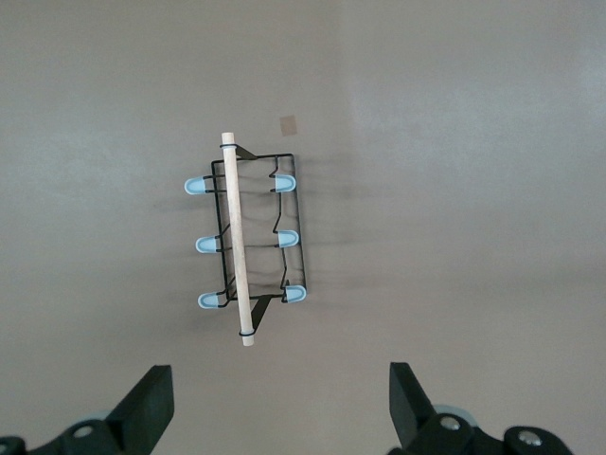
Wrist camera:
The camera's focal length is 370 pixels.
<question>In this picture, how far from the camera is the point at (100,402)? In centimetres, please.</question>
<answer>about 63.3 centimetres</answer>
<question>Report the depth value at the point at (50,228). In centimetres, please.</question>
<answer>about 60.1 centimetres</answer>
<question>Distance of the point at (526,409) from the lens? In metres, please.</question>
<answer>about 0.618 metres</answer>
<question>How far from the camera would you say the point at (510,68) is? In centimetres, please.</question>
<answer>about 55.9 centimetres</answer>
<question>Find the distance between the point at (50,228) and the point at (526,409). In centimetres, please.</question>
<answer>about 85.5 centimetres</answer>
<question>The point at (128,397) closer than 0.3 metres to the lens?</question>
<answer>yes</answer>
